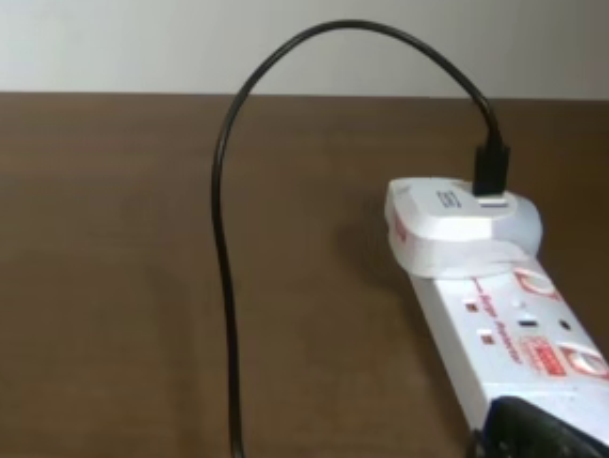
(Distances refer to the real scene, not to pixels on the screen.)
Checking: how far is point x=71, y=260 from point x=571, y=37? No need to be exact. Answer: 47 centimetres
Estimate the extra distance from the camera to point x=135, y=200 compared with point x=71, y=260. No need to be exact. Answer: 6 centimetres
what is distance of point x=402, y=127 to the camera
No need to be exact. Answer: 59 centimetres
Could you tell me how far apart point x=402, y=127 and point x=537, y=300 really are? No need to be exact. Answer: 25 centimetres
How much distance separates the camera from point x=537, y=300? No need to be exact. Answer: 38 centimetres
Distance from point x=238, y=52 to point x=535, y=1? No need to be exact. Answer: 25 centimetres
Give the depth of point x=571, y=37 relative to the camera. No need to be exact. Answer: 64 centimetres
